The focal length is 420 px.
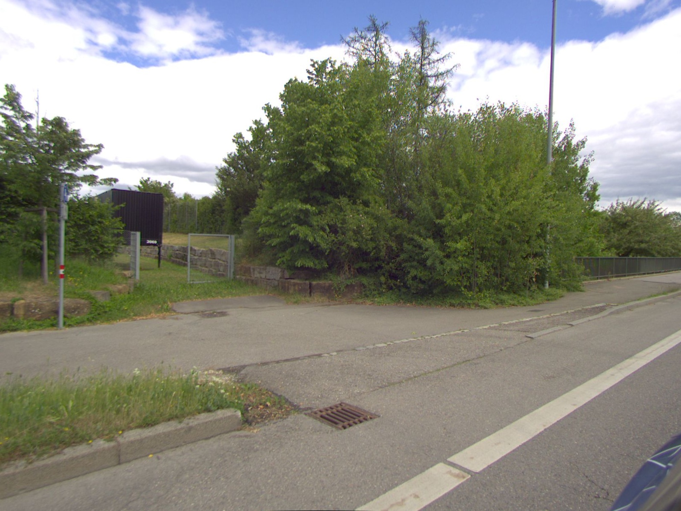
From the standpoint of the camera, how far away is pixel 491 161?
42.2 feet

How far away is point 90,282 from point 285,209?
19.3ft

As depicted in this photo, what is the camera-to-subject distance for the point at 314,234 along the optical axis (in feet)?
45.0

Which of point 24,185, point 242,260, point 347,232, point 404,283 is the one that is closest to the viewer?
point 24,185

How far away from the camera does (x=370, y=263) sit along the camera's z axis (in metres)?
14.6

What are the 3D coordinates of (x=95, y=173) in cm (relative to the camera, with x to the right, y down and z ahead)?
(-639, -206, 1073)

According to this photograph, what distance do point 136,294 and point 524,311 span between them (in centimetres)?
1065

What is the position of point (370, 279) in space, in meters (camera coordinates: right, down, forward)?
(1.00, 0.81, 14.52)

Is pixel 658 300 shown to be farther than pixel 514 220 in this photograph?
Yes

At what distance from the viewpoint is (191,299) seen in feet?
40.5

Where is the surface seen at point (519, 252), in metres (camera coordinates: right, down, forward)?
(5.45, -0.08, 13.10)

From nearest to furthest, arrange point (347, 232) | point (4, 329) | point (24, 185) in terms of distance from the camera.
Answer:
1. point (4, 329)
2. point (24, 185)
3. point (347, 232)

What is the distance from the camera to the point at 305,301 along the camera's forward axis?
43.0ft

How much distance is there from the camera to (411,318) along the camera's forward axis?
10407mm

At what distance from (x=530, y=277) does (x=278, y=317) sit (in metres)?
8.21

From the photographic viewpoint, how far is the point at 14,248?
939 cm

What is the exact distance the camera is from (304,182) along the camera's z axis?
1535cm

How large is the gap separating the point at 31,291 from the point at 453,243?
1070 centimetres

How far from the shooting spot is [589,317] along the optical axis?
9.71 metres

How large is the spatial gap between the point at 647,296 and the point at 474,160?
6.79 metres

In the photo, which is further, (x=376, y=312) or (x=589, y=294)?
(x=589, y=294)

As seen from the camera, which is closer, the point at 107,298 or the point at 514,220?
the point at 107,298

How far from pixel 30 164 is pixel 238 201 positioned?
62.2 feet
